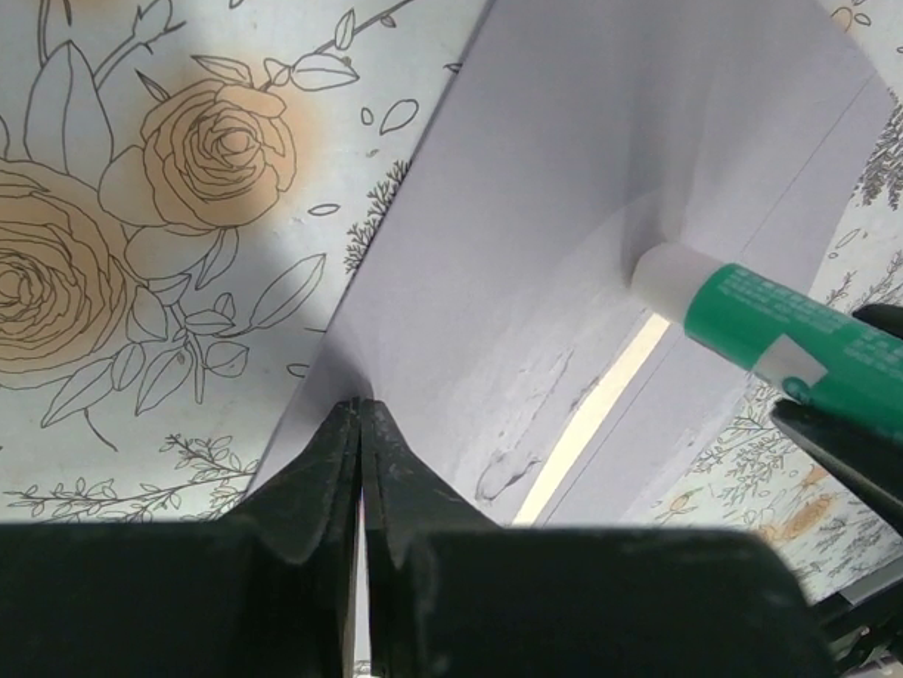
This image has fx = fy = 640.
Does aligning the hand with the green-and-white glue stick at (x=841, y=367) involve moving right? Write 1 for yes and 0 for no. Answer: 1
